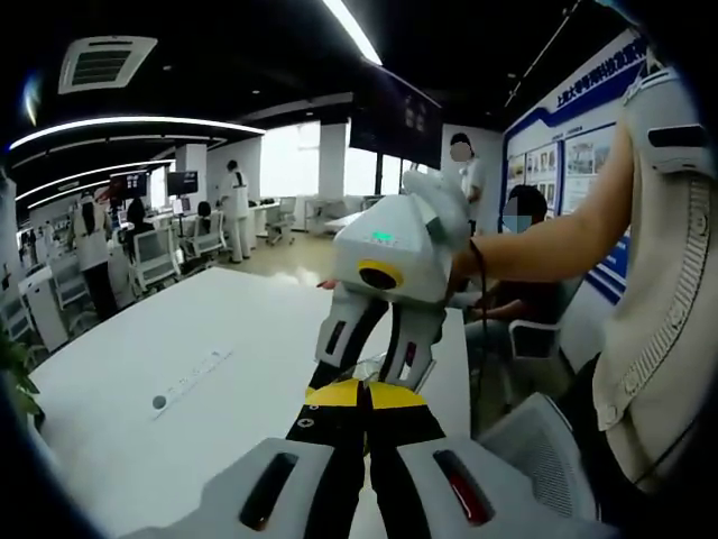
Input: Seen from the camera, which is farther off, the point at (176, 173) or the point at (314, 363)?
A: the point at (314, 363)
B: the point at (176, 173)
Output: B
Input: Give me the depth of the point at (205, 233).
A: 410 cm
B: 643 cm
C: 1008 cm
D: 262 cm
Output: D
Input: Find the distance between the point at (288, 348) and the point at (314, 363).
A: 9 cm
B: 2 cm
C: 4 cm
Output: A
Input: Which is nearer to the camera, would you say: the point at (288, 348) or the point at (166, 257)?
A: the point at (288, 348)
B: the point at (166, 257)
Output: A
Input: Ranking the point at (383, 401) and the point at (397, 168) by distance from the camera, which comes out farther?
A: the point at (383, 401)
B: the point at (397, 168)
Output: B
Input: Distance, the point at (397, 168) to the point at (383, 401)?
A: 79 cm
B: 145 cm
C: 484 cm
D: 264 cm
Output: C
